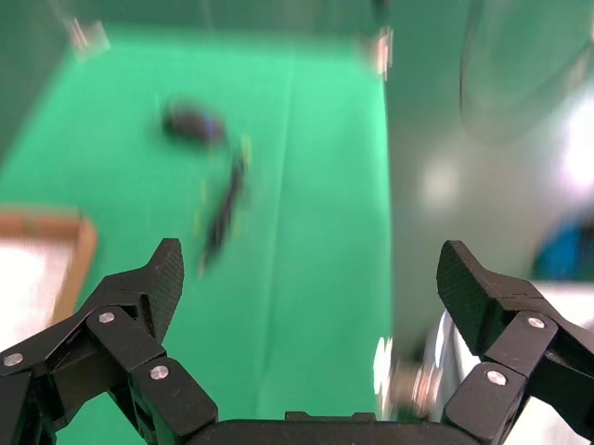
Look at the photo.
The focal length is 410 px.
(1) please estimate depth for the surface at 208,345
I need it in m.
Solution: 0.428 m
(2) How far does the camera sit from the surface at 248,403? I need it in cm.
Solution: 40.0 cm
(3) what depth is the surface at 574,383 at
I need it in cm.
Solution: 9.9 cm
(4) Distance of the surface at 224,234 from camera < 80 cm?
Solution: Yes
